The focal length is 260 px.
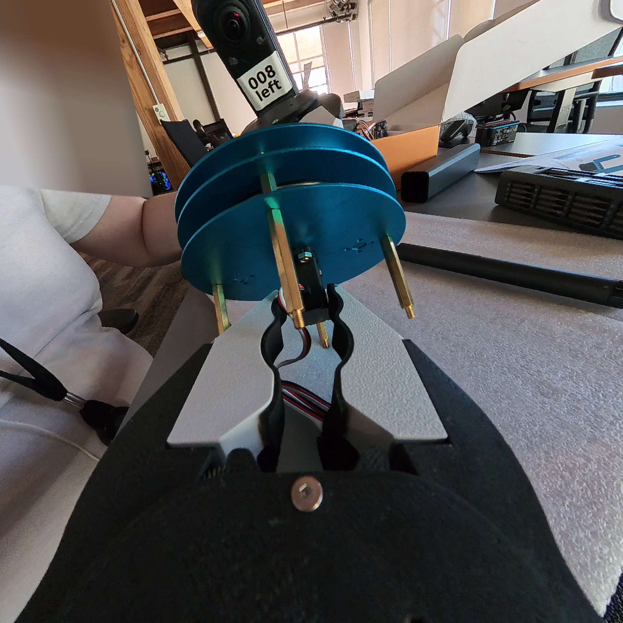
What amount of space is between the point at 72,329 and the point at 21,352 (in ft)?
0.196

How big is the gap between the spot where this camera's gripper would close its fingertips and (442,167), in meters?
0.357

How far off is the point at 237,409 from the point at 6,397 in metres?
0.226

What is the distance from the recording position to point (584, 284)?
16.2cm

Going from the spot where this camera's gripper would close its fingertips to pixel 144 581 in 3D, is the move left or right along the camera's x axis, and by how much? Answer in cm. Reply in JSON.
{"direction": "left", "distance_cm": 2.4}

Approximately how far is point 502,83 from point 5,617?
760 millimetres

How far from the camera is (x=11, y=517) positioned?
0.161m

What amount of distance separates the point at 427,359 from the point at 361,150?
9.2 cm

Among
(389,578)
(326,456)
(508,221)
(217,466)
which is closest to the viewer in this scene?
(389,578)

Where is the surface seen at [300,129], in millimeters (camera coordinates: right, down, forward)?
(-4, -69, 100)

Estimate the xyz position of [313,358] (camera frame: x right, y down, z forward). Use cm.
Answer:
(0.1, 3.2, 17.8)

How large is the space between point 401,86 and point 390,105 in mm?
42

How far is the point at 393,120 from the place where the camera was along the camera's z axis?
0.598m

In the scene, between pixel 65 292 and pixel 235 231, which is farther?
pixel 65 292

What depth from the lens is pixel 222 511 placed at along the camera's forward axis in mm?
48

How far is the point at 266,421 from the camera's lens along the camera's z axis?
0.071 metres

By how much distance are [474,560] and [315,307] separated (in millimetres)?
98

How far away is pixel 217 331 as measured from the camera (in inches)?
9.10

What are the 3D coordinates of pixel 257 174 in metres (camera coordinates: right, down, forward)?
(-0.020, -0.052, 0.100)

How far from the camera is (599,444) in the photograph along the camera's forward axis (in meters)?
0.107

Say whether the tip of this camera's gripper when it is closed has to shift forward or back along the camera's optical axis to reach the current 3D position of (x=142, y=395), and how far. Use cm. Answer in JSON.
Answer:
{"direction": "forward", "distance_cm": 3.3}

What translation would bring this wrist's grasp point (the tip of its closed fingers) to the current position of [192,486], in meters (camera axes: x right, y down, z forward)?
(-0.022, 0.048, -0.102)

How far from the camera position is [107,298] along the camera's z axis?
2146 millimetres

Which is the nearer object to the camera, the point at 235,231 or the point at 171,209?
the point at 235,231

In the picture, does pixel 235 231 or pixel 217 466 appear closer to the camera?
pixel 217 466

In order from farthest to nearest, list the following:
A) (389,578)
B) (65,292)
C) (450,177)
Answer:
(450,177) > (65,292) > (389,578)

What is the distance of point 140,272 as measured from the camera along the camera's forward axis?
8.253 feet
